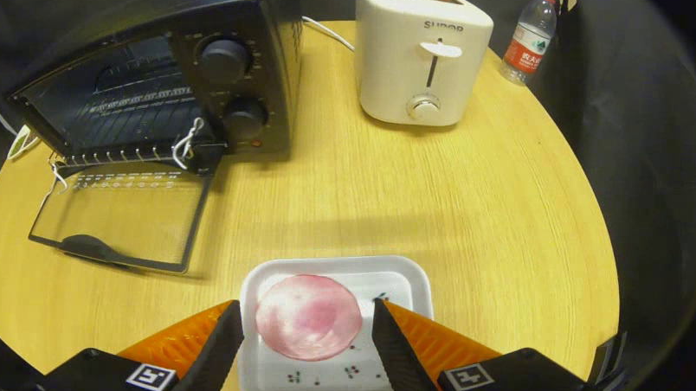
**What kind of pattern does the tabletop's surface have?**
It has a fine wood-grain pattern.

**Between pixel <477, 318> and the wooden table located at <446, 195>, how far is it? Roughly is fine.**
14 centimeters

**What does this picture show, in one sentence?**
A two-fingered gripper is positioned at a white tray holding a round pink item, on a table with an open toaster oven, a white toaster and a bottle.

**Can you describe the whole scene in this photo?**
A light wood-grain table holds a black toaster oven with its glass door open, a white toaster and a plastic bottle with a red and white label. In front, a round pink item sits on a white tray between two gripper fingers with orange parts. The surroundings behind the table are dark.

